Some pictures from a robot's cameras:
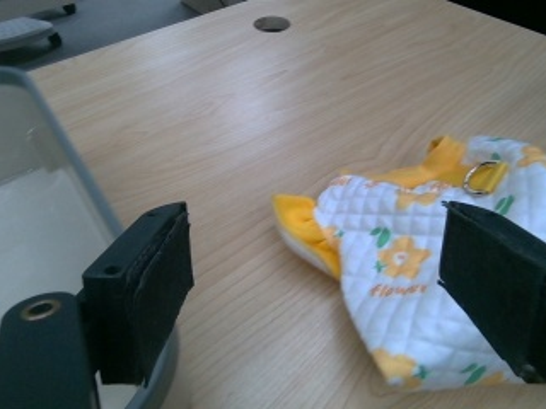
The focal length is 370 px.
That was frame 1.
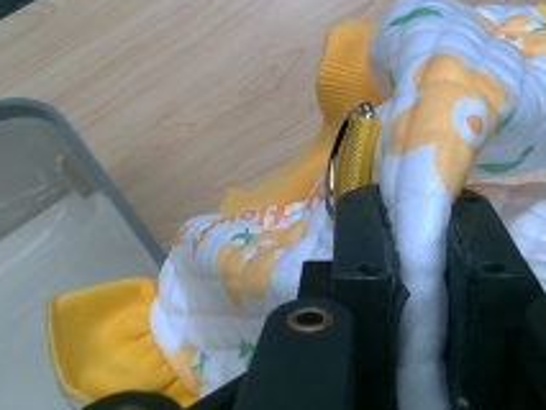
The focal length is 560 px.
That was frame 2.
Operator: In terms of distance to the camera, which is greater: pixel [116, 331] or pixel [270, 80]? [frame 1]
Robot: pixel [270, 80]
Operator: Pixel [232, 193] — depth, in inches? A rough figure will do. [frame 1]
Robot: roughly 12 in
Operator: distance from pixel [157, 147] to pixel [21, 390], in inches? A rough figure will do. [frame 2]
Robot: roughly 7 in
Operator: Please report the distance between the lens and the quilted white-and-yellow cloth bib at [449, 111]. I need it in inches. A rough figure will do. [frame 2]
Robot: roughly 4 in
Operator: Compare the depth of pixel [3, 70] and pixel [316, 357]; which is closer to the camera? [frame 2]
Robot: pixel [316, 357]
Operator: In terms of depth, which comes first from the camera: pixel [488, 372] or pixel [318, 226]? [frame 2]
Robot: pixel [488, 372]
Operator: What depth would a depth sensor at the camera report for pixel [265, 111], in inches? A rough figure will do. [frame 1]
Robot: roughly 14 in
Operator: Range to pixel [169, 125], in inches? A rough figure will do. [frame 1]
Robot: roughly 14 in
